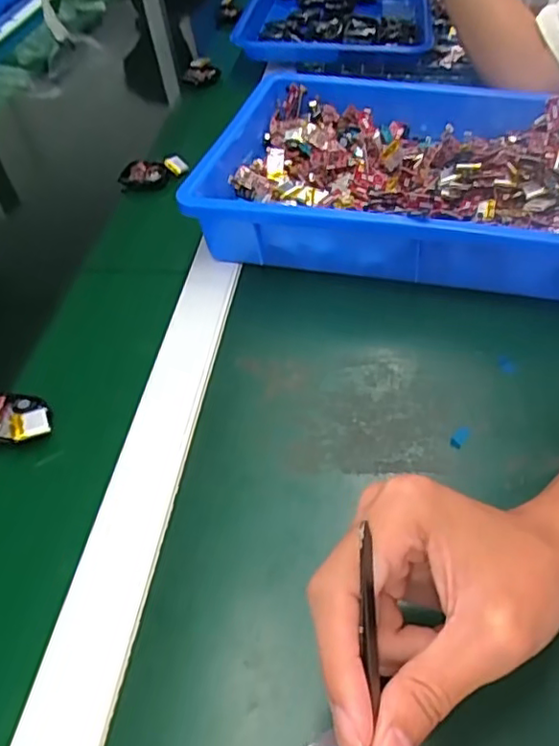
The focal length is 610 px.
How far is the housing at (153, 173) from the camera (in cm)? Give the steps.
Edges: (117, 179), (190, 169)
True span ≈ 7.2 cm
Span in pixels = √((190 − 117)² + (179 − 169)²) = 74 px
Distance from the camera = focal length × true span ÷ span in pixels = 610 × 7.2 ÷ 74 = 59.4 cm
